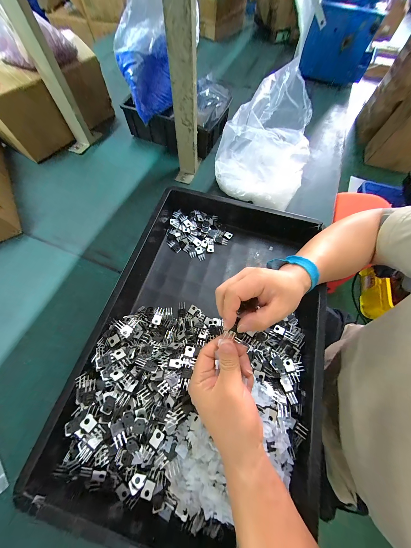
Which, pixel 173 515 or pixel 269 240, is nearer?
pixel 173 515

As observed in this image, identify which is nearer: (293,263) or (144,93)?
(293,263)

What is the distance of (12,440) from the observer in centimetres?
29.6

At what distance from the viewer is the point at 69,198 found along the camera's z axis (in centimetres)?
52.6

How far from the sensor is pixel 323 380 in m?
0.369

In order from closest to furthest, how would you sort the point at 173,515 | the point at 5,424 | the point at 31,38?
1. the point at 173,515
2. the point at 5,424
3. the point at 31,38

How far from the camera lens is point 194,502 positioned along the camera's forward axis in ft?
0.795

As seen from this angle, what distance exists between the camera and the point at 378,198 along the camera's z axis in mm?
876

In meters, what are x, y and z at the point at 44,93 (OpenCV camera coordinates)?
(-0.429, -0.479, 0.487)

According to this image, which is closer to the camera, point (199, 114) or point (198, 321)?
point (198, 321)

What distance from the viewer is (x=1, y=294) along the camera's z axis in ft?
1.311

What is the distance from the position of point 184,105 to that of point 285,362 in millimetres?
564

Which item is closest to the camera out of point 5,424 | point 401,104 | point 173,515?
point 173,515

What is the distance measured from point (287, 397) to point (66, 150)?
0.860m

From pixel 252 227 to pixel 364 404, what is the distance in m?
0.369

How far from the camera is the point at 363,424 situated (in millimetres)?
240

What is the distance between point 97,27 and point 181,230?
173.1 cm

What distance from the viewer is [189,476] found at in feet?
0.787

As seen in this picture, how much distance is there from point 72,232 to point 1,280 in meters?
0.177

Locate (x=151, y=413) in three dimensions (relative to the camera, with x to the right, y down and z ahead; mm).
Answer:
(-76, 197, 259)

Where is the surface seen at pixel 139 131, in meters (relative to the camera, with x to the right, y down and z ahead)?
(-0.213, -0.459, 0.592)

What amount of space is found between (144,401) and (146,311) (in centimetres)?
15.4

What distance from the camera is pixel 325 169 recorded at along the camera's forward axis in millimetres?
579
